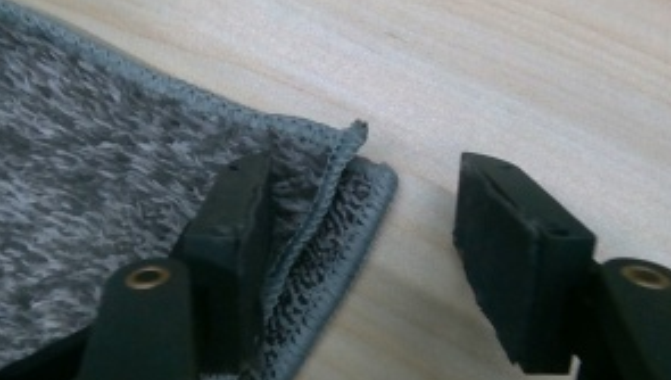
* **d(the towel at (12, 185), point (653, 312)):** 4.4 inches
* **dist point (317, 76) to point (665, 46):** 3.5 inches
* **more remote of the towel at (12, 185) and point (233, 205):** the towel at (12, 185)
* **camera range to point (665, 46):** 4.9 inches
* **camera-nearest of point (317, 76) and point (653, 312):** point (653, 312)
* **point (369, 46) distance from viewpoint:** 5.0 inches
